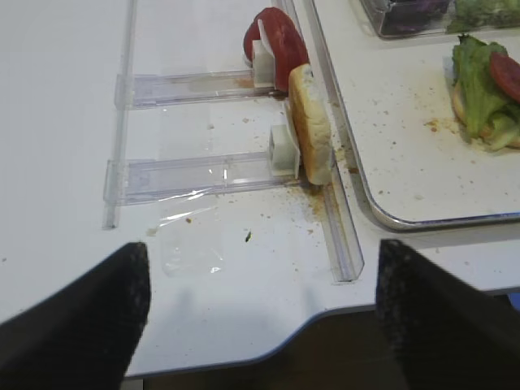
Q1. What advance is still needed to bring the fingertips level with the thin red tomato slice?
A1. 23.9 centimetres

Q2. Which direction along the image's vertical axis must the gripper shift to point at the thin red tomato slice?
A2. Up

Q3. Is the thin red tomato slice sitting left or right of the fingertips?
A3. Right

